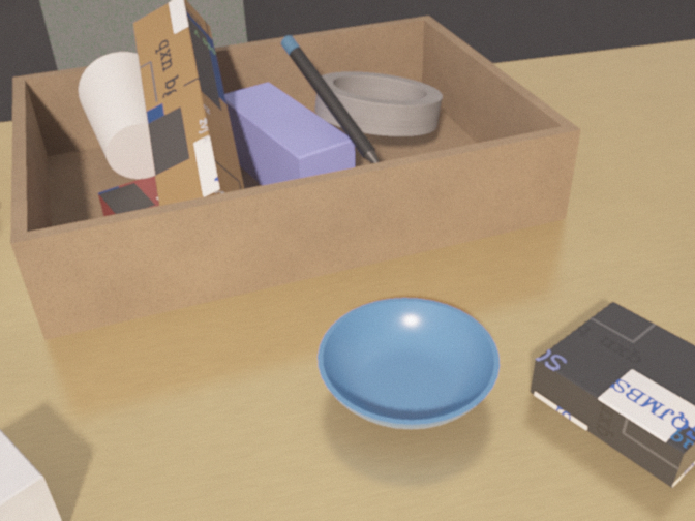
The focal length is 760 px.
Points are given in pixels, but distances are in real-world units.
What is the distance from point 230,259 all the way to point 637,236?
296mm

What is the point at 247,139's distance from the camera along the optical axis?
2.016ft

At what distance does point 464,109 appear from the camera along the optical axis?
2.240 feet

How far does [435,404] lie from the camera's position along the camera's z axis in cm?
42.6

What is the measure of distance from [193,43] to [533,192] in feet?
0.887

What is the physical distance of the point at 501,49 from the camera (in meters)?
2.529

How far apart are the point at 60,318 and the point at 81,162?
0.750 feet

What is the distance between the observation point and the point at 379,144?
2.226ft

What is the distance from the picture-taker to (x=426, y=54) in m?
0.736

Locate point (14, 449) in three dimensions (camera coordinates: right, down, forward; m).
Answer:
(-0.156, 0.089, 0.358)

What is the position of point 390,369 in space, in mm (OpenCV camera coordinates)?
(25, 64, 449)

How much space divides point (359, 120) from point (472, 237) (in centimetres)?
12.2

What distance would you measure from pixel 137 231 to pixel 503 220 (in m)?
0.261

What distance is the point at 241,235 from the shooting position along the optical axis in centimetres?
49.0

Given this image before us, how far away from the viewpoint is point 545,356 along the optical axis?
421 millimetres

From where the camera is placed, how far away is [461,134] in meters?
0.689

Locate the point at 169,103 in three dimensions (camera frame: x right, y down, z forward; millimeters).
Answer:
(-126, -111, 539)
